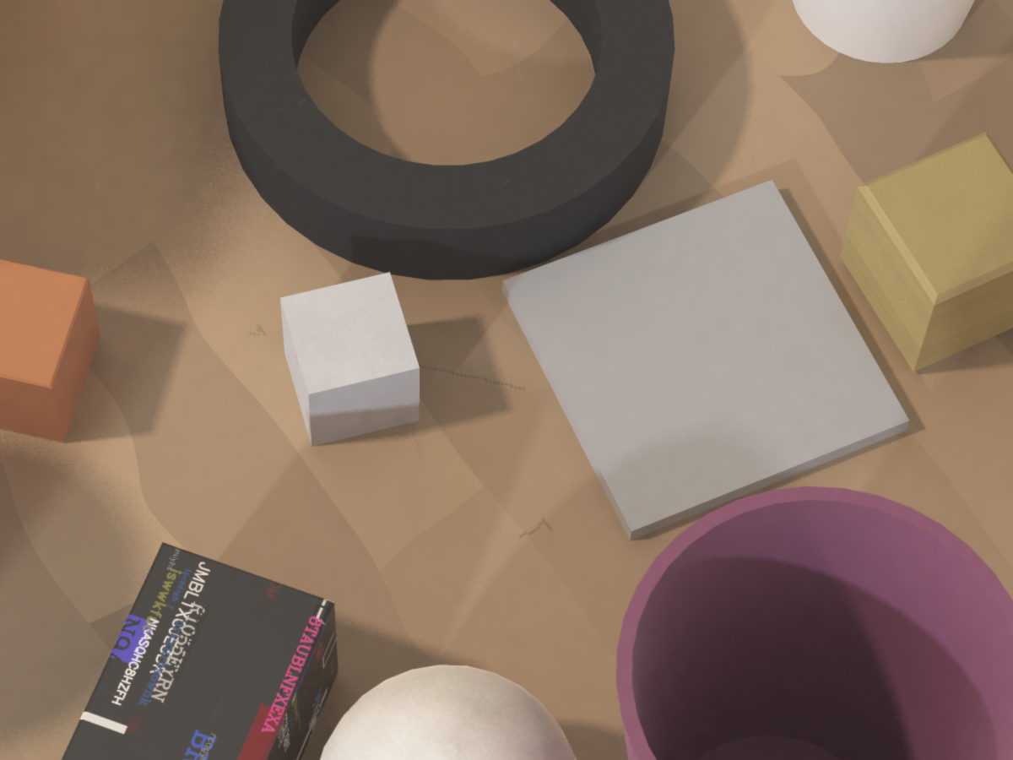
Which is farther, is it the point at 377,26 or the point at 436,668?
the point at 377,26

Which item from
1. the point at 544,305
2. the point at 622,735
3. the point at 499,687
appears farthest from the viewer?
the point at 544,305

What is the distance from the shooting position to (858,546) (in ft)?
1.978

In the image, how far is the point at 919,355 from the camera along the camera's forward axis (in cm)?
71.1

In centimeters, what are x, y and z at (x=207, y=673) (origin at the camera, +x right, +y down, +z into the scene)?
(-6.3, 6.2, 63.4)

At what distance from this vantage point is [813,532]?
0.601 metres

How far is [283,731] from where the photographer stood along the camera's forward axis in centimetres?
63.4

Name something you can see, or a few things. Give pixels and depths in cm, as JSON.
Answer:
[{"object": "tile", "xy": [703, 358], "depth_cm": 71.3}, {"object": "block", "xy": [937, 250], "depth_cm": 69.4}]

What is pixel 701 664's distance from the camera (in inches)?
24.83

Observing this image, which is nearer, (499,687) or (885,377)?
(499,687)

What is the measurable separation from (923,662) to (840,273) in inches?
5.57

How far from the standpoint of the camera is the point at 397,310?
69.3cm

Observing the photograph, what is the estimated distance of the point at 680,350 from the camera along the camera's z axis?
714mm

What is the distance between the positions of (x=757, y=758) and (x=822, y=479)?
0.243ft

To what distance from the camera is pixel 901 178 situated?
70.3 cm

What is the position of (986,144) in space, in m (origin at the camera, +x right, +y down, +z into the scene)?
(0.113, -0.055, 0.708)

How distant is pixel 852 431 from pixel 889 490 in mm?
16
